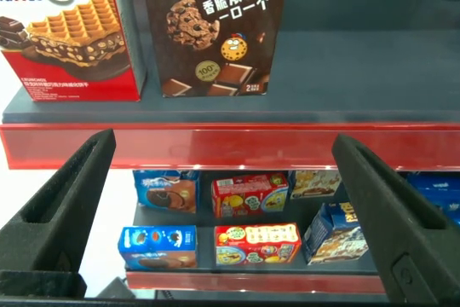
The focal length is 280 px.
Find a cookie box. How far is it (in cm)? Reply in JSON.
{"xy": [215, 43], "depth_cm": 20.1}
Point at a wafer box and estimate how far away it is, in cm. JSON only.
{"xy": [70, 47], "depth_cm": 20.1}
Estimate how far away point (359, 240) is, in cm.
47.2
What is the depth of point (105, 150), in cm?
11.6
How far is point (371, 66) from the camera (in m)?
0.261
